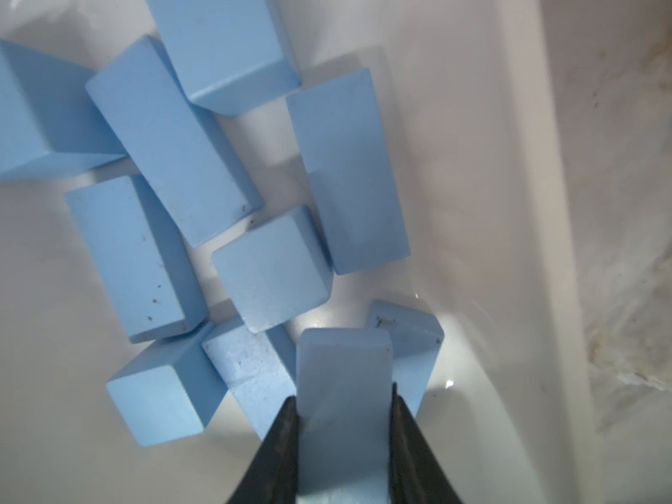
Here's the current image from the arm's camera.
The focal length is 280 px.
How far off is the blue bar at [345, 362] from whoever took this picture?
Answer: 0.084m
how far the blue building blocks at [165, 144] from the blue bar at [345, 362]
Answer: 0.089m
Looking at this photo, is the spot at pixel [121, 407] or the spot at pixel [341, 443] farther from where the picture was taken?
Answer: the spot at pixel [121, 407]
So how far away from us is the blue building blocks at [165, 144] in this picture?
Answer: 0.098m
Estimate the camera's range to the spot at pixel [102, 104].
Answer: 0.096m
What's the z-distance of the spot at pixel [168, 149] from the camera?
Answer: 0.098m
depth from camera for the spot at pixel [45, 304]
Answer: 0.108m
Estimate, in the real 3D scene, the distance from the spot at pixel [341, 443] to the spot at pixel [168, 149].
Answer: 0.105m
